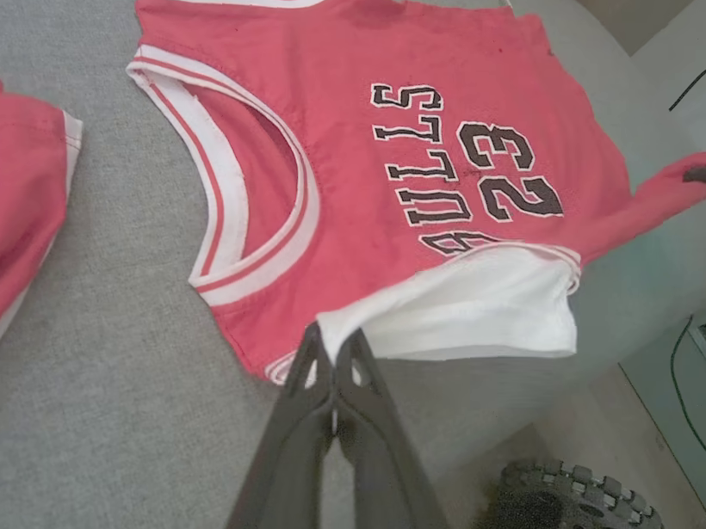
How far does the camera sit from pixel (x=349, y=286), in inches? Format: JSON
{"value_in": 9}

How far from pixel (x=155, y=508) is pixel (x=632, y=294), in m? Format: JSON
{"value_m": 0.42}

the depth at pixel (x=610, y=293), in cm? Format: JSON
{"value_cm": 38}

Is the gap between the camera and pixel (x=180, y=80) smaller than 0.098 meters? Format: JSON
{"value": false}

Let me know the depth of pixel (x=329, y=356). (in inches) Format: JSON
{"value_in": 3}

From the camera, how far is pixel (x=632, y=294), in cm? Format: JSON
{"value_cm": 39}

